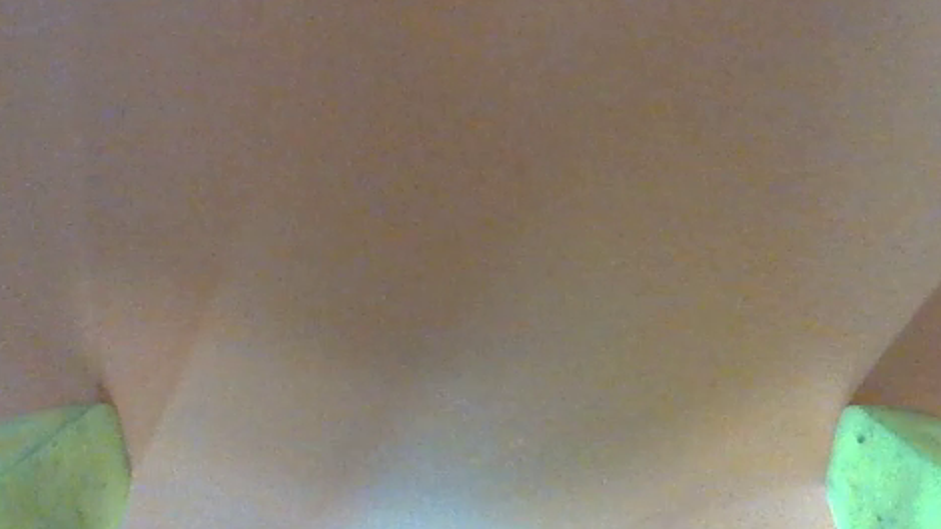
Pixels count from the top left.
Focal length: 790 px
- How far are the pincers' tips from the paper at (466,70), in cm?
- 4.3 cm
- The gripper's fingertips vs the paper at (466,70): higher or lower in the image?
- lower
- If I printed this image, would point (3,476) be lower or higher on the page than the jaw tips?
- lower
